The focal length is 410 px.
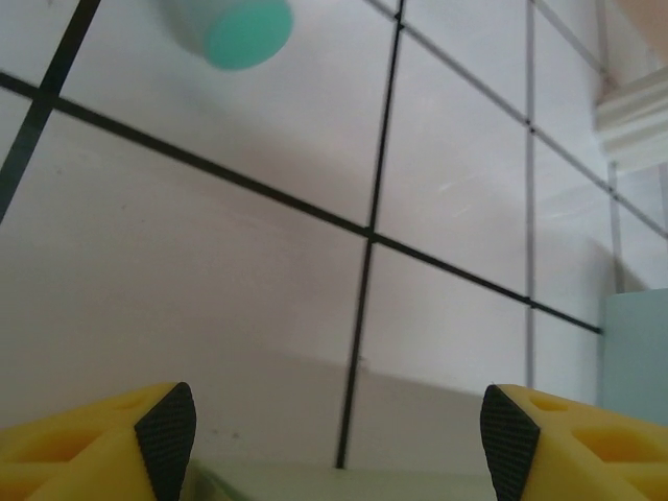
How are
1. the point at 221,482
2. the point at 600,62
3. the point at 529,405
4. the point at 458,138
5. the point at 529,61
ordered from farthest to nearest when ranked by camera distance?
the point at 600,62
the point at 529,61
the point at 458,138
the point at 221,482
the point at 529,405

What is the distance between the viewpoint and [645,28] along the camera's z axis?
39.3 cm

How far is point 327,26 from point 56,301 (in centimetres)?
12.7

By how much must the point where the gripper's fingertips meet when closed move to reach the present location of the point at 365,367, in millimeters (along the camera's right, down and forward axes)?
(10, 3, 41)

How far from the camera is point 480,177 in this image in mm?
191

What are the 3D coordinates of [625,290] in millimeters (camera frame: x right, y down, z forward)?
(188, 24, 261)

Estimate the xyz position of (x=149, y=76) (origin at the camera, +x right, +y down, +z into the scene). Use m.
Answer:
(-0.049, -0.048, 0.111)

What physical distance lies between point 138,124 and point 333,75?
7.3 cm

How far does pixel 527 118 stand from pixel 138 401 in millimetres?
231

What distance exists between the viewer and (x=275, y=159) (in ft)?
0.423

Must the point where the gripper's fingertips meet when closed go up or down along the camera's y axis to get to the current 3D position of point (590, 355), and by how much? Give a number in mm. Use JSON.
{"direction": "down", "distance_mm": 21}

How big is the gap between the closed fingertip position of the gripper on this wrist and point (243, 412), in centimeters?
3.0

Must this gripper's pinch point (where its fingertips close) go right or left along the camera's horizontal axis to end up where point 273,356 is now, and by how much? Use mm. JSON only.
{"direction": "left", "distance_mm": 18}

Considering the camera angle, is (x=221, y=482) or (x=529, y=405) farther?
(x=221, y=482)

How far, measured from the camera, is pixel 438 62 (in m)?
0.188

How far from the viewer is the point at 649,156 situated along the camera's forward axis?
26.9 centimetres

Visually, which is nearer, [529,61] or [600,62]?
[529,61]

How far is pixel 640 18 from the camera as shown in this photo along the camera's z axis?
1.290ft

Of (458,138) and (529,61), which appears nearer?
(458,138)

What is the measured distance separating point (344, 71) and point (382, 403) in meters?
0.119

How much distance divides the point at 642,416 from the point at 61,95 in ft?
0.864

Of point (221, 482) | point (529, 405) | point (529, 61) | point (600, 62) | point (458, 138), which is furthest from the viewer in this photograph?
point (600, 62)

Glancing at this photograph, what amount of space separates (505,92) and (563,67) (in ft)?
0.274

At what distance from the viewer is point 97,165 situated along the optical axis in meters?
0.100

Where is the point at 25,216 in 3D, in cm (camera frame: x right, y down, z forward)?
(-6.7, -0.8, 9.0)

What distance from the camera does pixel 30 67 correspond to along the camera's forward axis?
95 millimetres

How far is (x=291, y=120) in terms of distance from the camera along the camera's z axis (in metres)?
0.135
